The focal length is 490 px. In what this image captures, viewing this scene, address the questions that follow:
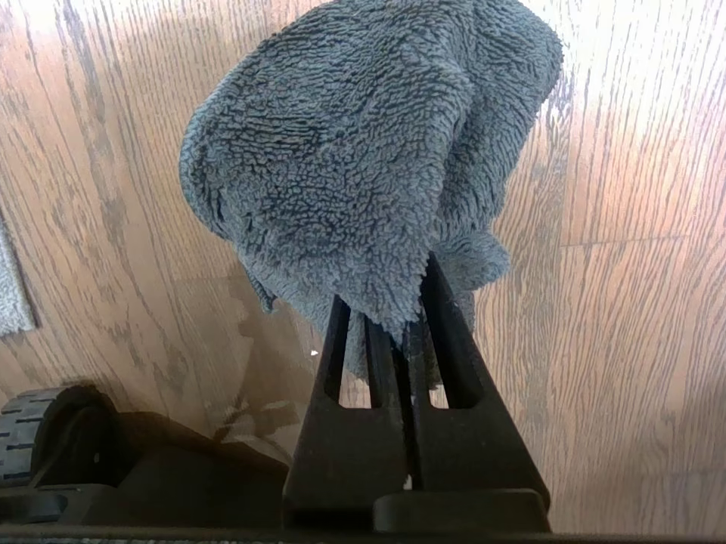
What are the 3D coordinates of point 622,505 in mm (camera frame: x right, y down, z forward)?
(325, 294, 618)

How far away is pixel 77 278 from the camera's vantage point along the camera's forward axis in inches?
18.40

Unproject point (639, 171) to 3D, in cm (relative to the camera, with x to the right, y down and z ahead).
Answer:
(25.1, -9.2, 44.8)

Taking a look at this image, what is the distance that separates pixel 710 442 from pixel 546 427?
201 mm

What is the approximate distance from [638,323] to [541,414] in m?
0.144

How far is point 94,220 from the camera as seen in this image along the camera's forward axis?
44.5 cm

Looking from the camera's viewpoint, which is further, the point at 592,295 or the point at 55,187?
the point at 592,295

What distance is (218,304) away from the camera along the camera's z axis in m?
0.484

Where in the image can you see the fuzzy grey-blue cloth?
(361, 150)

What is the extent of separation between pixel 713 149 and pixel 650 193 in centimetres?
6.3

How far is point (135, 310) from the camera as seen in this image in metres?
0.483

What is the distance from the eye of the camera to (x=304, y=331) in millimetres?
500

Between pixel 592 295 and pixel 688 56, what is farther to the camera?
pixel 592 295

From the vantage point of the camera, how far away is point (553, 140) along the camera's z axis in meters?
0.433

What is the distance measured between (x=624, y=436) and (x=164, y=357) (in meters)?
0.529

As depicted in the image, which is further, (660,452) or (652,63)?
(660,452)

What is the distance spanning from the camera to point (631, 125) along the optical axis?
431 millimetres

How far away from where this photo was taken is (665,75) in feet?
1.366
